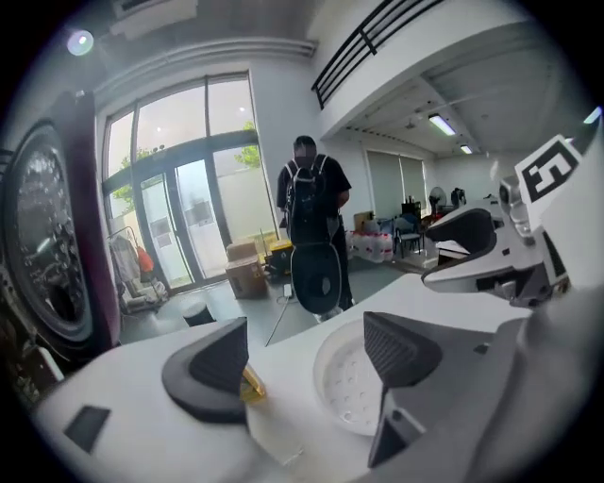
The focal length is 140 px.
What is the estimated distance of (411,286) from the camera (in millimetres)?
419

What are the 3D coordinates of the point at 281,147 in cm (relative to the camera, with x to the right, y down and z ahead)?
(-42.5, -176.0, 226.5)

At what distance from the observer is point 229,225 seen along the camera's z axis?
8.019 ft

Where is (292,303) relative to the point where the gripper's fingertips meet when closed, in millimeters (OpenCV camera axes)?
(-163, 640, 1495)

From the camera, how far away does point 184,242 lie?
7.098 ft

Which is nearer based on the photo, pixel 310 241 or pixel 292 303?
pixel 310 241

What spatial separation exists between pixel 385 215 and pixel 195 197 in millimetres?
4293

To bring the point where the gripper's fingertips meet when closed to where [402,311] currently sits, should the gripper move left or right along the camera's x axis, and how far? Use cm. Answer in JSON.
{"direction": "right", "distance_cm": 26.3}

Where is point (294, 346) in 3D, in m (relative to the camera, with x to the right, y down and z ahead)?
(-0.025, 0.243, 0.296)

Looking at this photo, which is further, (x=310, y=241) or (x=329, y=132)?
(x=329, y=132)

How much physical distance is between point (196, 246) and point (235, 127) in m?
2.39

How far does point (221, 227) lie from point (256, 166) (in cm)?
133.0

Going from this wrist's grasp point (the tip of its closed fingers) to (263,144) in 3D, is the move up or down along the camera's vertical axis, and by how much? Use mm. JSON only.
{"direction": "up", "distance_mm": 1830}

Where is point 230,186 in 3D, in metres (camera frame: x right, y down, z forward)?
(-1.370, -1.078, 2.338)

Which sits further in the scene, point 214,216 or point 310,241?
point 214,216

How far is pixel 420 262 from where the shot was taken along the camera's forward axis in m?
2.22

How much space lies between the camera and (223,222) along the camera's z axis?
2.39m

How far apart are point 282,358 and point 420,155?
20.331 ft

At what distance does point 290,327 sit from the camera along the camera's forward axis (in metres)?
1.26

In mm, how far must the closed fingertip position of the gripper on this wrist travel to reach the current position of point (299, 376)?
233

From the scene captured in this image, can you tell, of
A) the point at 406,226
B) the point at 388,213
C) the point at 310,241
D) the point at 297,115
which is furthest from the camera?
the point at 388,213

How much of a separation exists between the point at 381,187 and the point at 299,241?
133.11 inches

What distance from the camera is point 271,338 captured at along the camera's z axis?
117.3 cm

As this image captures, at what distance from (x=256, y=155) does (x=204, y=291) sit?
2.74 metres

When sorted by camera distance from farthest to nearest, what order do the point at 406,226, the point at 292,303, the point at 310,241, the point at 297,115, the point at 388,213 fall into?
the point at 388,213 → the point at 406,226 → the point at 297,115 → the point at 292,303 → the point at 310,241

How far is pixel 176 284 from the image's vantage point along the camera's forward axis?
2194 millimetres

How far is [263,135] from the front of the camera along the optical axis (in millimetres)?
2127
